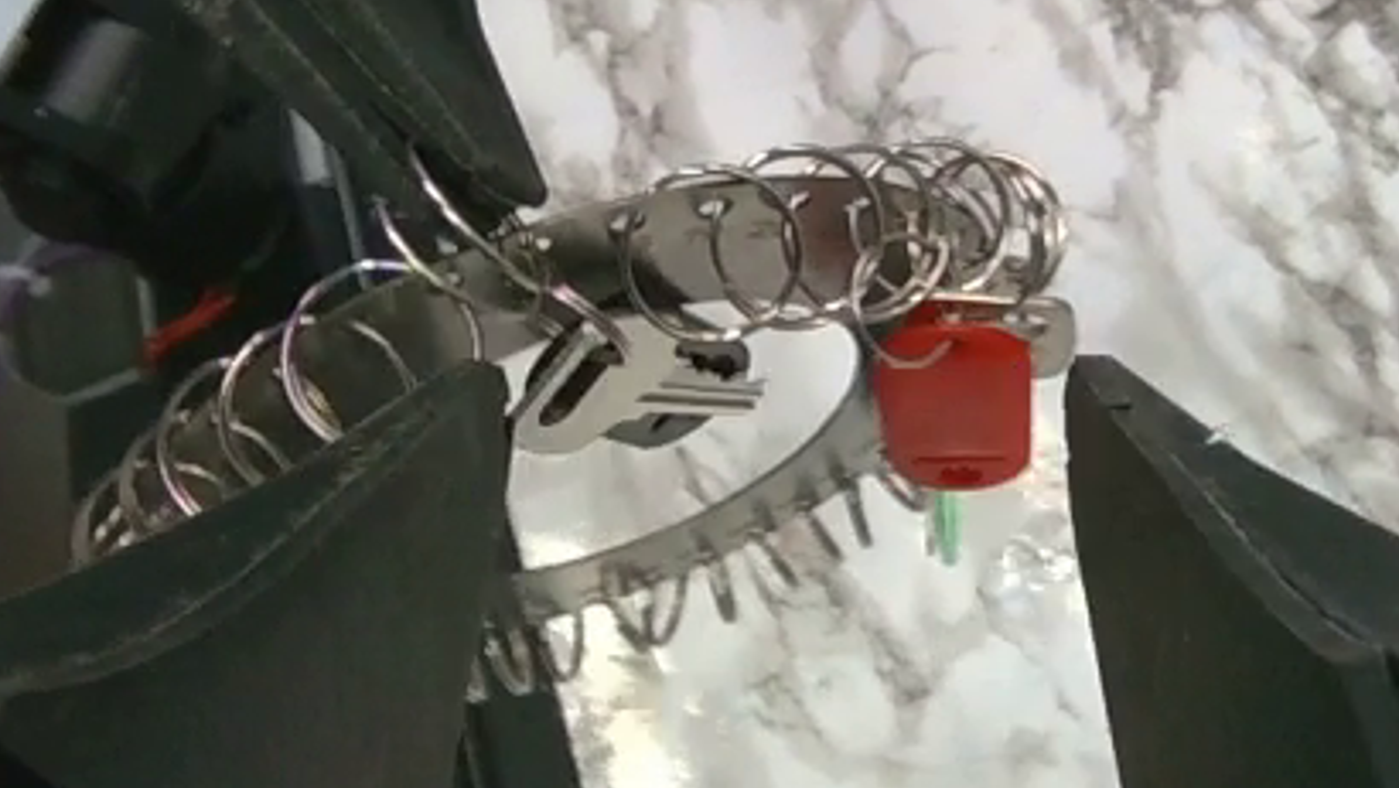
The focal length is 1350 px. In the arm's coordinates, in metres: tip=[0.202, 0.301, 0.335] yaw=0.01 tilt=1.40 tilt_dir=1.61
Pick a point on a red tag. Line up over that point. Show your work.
Red tag: pixel (957, 411)
Going straight down, the gripper lands at: (972, 777)
Error right in the image: about 0.018 m
Error up in the image: about 0.011 m
Image right, in the arm's axes = (cos(yaw), sin(yaw)) = (cos(0.01), sin(0.01)) = (1.000, 0.010)
Image up, in the arm's axes = (-sin(yaw), cos(yaw)) = (-0.010, 1.000)
Move = error right * image right + error up * image up = 0.018 * (1.000, 0.010) + 0.011 * (-0.010, 1.000) = (0.018, 0.011) m
New position = tip + move = (0.202, 0.301) + (0.018, 0.011) = (0.220, 0.312) m
Distance to move = sqrt(0.018^2 + 0.011^2) = 0.021 m
Lined up before moving (within 0.02 m)? 0.021 >= 0.02, so no
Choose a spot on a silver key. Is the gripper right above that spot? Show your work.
Silver key: pixel (578, 394)
Going straight down, the gripper lands at: (972, 777)
Error right in the image: about -0.028 m
Error up in the image: about 0.006 m
Image right, in the arm's axes = (cos(yaw), sin(yaw)) = (cos(0.01), sin(0.01)) = (1.000, 0.010)
Image up, in the arm's axes = (-sin(yaw), cos(yaw)) = (-0.010, 1.000)
Move = error right * image right + error up * image up = -0.028 * (1.000, 0.010) + 0.006 * (-0.010, 1.000) = (-0.028, 0.006) m
New position = tip + move = (0.202, 0.301) + (-0.028, 0.006) = (0.174, 0.307) m
Distance to move = sqrt((-0.028)^2 + 0.006^2) = 0.029 m
Lined up (within 0.02 m)? 0.029 >= 0.02, so no
